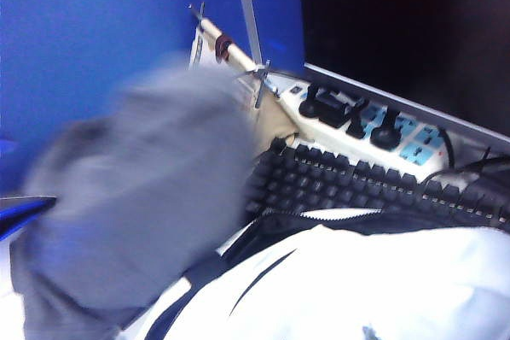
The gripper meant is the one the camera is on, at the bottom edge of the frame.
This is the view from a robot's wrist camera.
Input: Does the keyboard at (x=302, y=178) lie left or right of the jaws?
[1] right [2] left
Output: [1] right
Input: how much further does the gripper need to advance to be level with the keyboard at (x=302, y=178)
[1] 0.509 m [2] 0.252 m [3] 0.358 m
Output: [3] 0.358 m
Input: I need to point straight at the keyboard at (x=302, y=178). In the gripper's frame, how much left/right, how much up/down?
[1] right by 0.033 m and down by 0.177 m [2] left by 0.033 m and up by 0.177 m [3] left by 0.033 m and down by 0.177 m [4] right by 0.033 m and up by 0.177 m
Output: [1] right by 0.033 m and down by 0.177 m
